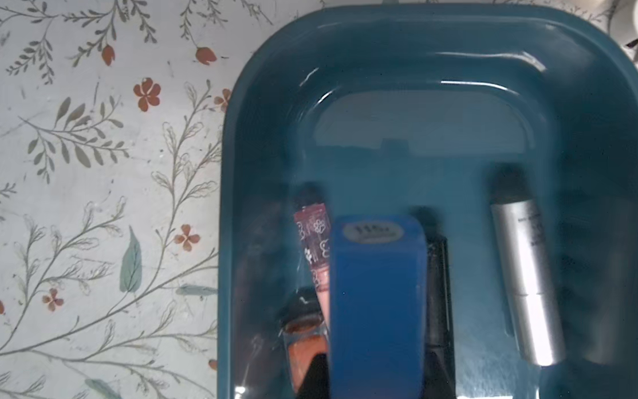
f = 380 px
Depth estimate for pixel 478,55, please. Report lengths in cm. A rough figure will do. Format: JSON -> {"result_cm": 16}
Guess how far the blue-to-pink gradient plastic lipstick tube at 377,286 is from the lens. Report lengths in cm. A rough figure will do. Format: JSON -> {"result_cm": 8}
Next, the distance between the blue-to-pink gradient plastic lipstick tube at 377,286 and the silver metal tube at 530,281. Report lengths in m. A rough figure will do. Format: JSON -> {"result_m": 0.14}
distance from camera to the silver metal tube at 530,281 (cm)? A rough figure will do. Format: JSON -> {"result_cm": 18}
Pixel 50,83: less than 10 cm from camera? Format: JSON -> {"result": false}
